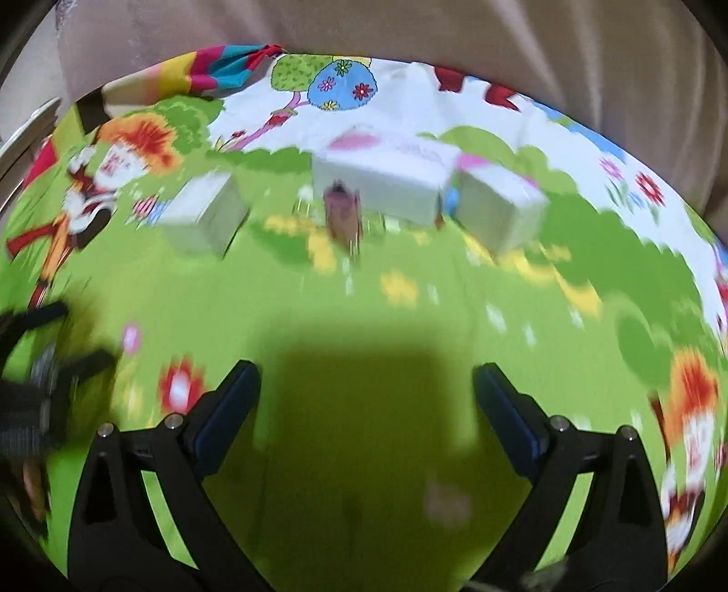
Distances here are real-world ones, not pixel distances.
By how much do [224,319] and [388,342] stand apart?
0.276 feet

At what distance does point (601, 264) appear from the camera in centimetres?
15.4

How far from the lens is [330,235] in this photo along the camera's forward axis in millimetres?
165

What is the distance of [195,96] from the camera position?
0.27 m

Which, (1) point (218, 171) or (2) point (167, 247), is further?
(1) point (218, 171)

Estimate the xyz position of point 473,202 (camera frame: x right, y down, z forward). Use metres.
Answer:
(0.063, -0.049, 0.152)

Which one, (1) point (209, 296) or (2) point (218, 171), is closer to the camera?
(1) point (209, 296)

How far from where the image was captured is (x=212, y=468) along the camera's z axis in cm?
6.3

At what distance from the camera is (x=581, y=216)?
0.594ft

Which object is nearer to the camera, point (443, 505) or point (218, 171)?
point (443, 505)

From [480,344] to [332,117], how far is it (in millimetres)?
293

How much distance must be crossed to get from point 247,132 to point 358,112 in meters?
0.14

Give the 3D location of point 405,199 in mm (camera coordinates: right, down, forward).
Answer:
(23, -51, 162)

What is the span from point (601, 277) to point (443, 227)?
12.6cm

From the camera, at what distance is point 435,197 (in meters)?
0.15

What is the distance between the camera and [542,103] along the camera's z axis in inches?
8.51

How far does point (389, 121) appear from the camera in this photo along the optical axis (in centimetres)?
27.3
